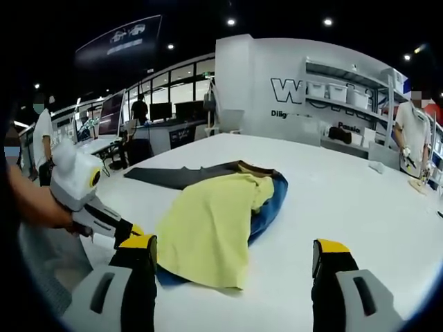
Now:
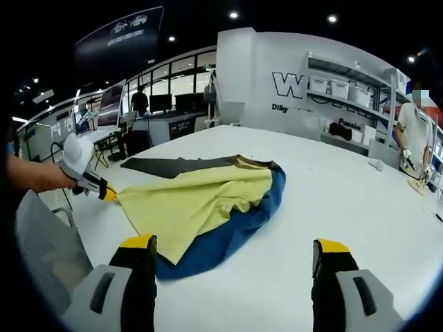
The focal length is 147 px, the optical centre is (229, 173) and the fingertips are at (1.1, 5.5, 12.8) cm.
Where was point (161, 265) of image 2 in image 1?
[164, 272]
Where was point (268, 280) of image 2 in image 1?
[269, 284]
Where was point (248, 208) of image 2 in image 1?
[250, 216]
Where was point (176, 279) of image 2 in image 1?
[178, 284]
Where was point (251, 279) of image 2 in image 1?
[252, 283]
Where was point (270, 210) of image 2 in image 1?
[268, 215]
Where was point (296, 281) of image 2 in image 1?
[296, 283]
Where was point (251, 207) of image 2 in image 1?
[252, 215]
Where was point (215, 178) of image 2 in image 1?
[219, 187]
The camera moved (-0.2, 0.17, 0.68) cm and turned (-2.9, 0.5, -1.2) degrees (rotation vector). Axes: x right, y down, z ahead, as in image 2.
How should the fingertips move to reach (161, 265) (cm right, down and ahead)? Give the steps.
In image 1: (164, 272)
Lens distortion: too large to triangulate
Estimated depth ≈ 17.1 cm
Right of the camera ≈ -10.3 cm
Down from the camera ≈ 14.0 cm
From the fingertips = (right, down, depth) - fingertips = (-10.3, 14.0, 17.1) - (1.1, 5.5, 12.8) = (-11.4, 8.5, 4.3) cm
Between the fingers? no
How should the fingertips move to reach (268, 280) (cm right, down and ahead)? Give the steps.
In image 1: (269, 284)
Lens distortion: too large to triangulate
Estimated depth ≈ 16.0 cm
Right of the camera ≈ 5.5 cm
Down from the camera ≈ 15.1 cm
From the fingertips = (right, down, depth) - fingertips = (5.5, 15.1, 16.0) - (1.1, 5.5, 12.8) = (4.4, 9.6, 3.2) cm
Between the fingers? no
